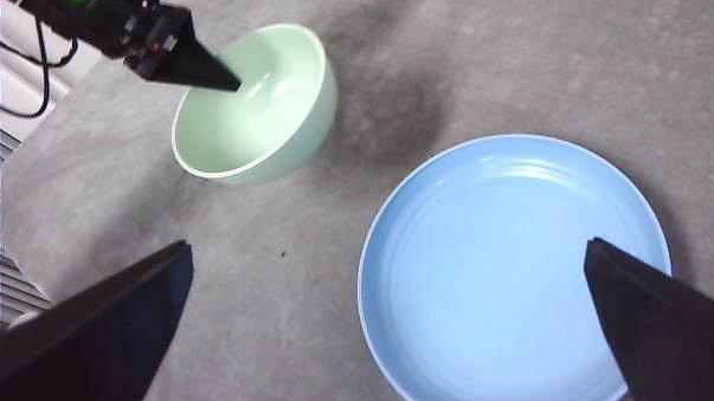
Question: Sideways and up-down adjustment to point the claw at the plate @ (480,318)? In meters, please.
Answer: 0.059 right, 0.171 down

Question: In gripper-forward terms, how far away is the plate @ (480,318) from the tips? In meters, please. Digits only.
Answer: 0.177

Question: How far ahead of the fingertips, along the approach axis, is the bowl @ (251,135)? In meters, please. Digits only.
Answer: 0.306

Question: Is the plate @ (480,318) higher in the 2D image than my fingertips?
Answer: no

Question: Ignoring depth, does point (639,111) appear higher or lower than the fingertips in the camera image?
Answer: higher

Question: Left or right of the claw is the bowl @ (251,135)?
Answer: left

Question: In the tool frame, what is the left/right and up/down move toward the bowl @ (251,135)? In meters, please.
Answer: 0.113 left, 0.093 down

